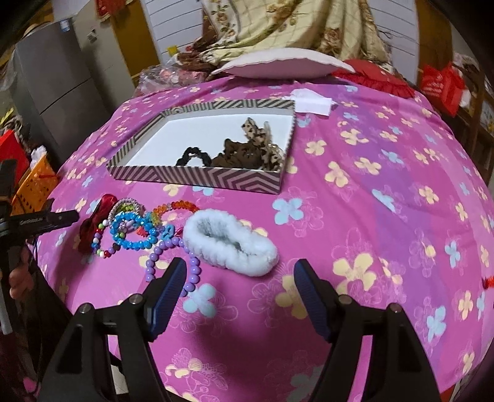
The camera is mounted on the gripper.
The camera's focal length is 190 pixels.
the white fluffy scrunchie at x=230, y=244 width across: 41mm.
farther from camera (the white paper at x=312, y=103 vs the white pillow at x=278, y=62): The white pillow.
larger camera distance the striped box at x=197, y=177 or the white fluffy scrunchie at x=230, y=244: The striped box.
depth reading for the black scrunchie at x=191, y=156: 306mm.
